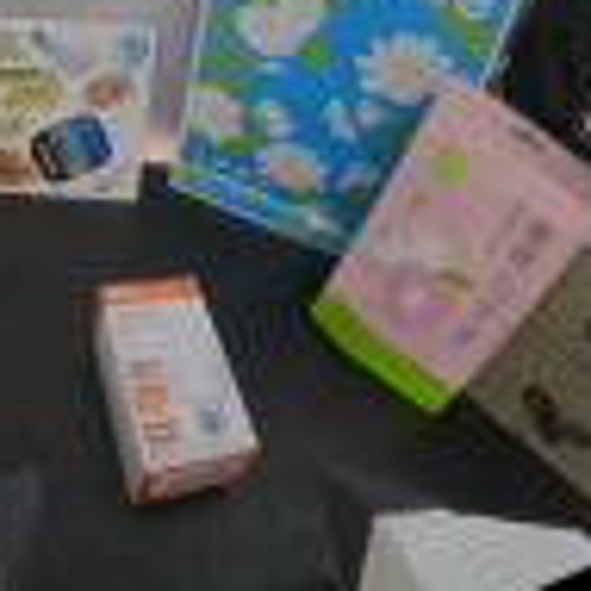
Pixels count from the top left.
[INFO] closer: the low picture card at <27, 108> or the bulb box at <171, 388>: bulb box
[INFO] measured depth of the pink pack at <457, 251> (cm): 34.7
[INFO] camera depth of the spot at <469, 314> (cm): 35.7
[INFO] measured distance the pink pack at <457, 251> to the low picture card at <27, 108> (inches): 13.3
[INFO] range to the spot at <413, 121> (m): 0.370
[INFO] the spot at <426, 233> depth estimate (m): 0.353
